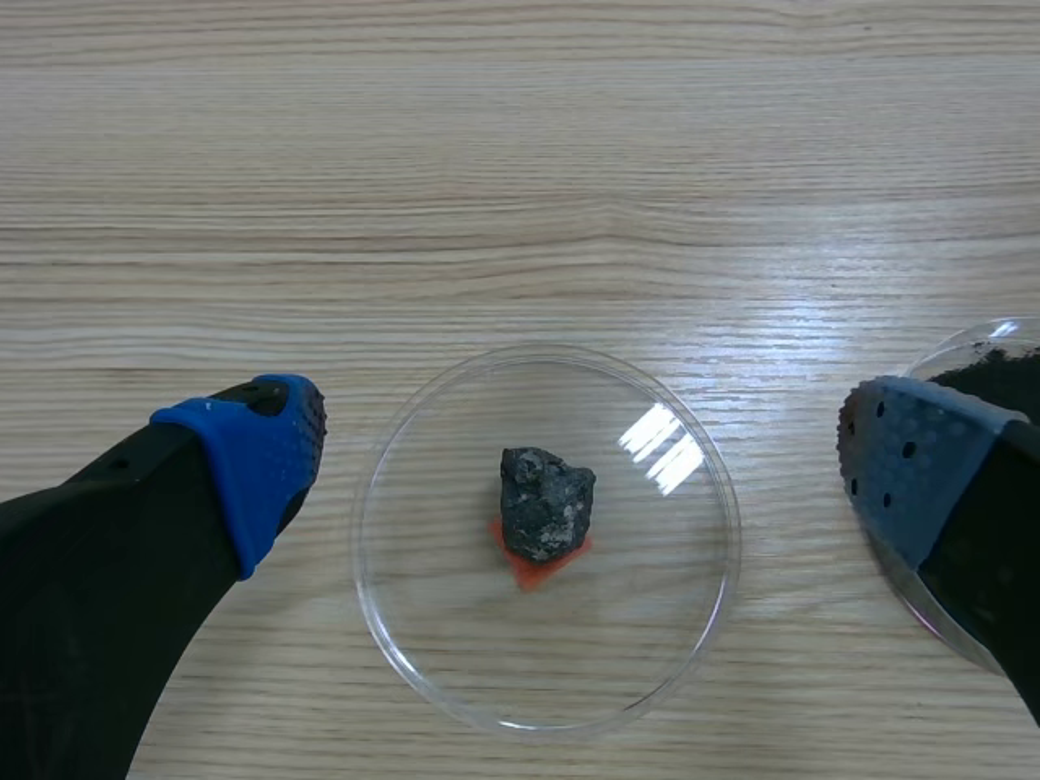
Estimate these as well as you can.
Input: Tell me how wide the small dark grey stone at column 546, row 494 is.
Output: I'd estimate 2.2 centimetres.
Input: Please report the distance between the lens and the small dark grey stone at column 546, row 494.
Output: The camera is 14.6 centimetres from the small dark grey stone at column 546, row 494.
